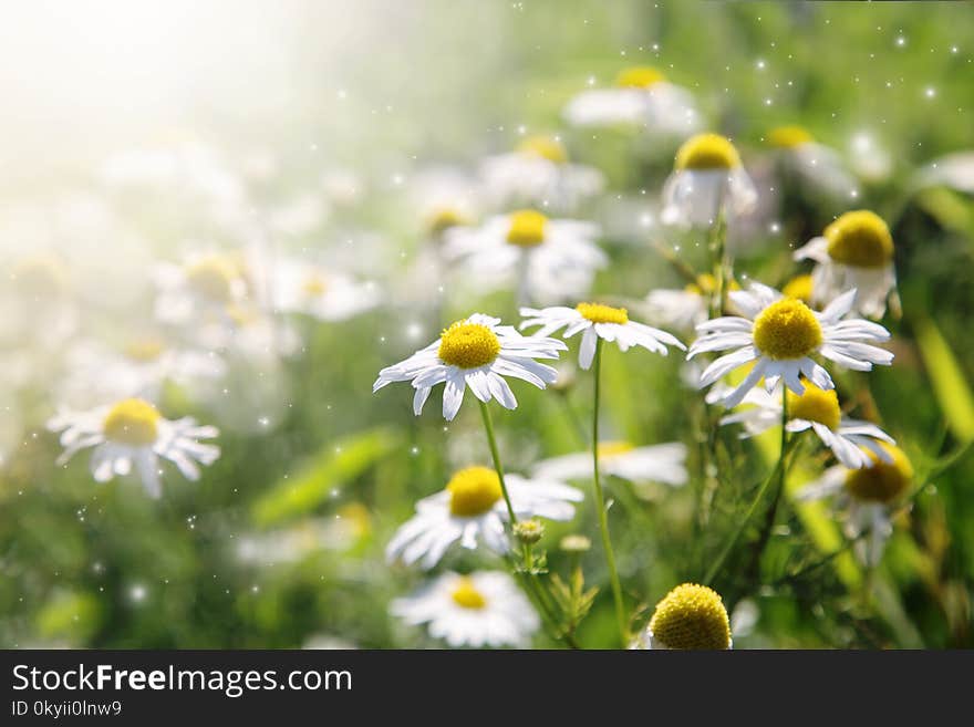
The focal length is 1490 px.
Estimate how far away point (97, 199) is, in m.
0.340
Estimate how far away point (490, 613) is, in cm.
24.5
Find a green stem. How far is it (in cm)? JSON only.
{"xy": [601, 500], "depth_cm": 18.2}
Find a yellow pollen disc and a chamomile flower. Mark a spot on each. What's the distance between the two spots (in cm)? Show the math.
Yellow pollen disc: pixel (692, 619), depth ≈ 17.0 cm
Chamomile flower: pixel (787, 341), depth ≈ 18.2 cm
Gap in the image plane ≈ 3.4 cm
Depth gap = 18.2 - 17.0 = 1.2 cm
Distance = √(gap in the image plane² + depth gap²) = √(3.4² + 1.2²) = 3.6 cm
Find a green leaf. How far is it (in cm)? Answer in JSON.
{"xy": [323, 475], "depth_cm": 27.5}
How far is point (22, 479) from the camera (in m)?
0.274
